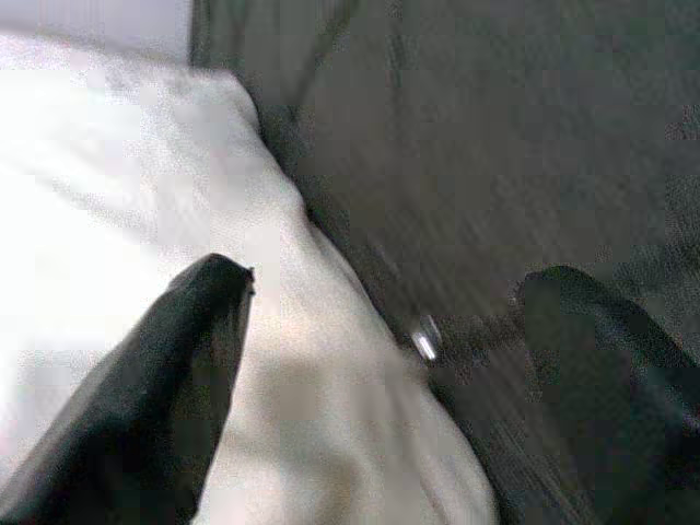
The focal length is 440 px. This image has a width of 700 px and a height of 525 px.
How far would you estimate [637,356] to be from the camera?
6.5 centimetres

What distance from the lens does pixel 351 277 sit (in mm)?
250

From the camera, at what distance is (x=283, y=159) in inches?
14.35

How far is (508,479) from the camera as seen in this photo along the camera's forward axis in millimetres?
158

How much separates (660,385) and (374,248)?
0.589 feet

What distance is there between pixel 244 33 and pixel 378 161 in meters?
0.344

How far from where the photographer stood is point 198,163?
0.923 feet

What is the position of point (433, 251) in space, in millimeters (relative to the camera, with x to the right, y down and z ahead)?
(36, -3, 195)

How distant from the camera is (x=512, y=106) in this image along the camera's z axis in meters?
0.157

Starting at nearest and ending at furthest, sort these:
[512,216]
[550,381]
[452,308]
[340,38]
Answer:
1. [550,381]
2. [512,216]
3. [452,308]
4. [340,38]

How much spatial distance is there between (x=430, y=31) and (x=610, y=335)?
0.562 ft

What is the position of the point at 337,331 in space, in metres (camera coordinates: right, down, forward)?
(-0.005, 0.030, 0.179)

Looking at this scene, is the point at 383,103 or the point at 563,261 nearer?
the point at 563,261

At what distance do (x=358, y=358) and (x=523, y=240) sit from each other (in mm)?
74

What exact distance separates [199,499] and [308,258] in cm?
15.3

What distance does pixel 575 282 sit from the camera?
0.084 m

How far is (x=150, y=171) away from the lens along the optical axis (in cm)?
24.9

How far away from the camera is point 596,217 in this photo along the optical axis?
0.427ft

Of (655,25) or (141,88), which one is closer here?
(655,25)

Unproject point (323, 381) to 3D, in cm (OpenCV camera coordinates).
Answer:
(-0.9, 4.2, 15.2)

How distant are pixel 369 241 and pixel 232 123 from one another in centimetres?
22.8

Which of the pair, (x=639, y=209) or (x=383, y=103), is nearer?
(x=639, y=209)

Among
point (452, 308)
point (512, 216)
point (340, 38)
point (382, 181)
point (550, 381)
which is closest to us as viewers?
point (550, 381)
